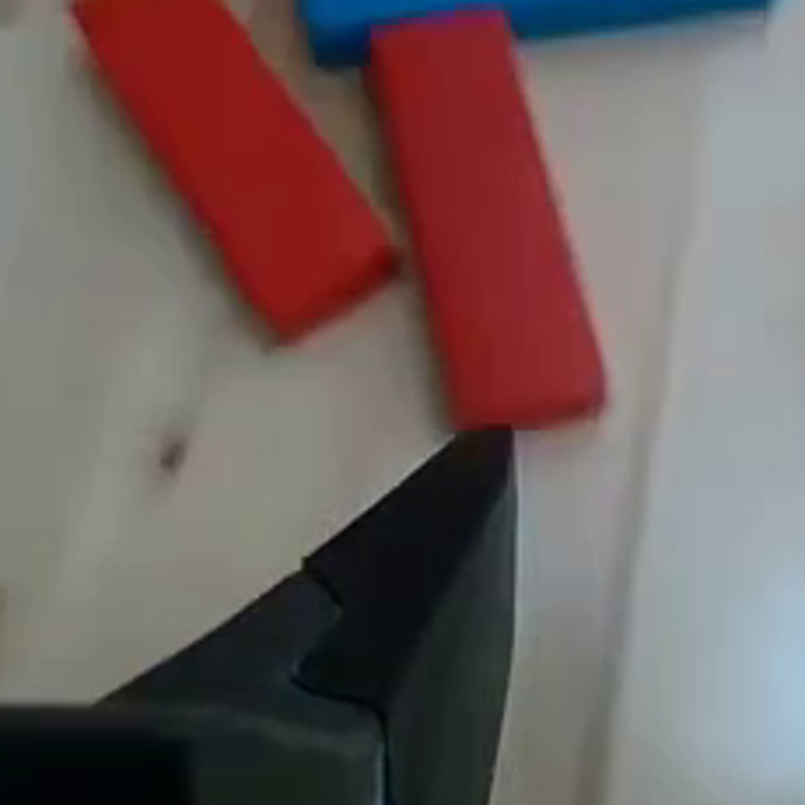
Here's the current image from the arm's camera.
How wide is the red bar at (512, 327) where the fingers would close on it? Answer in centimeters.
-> 2.4 cm
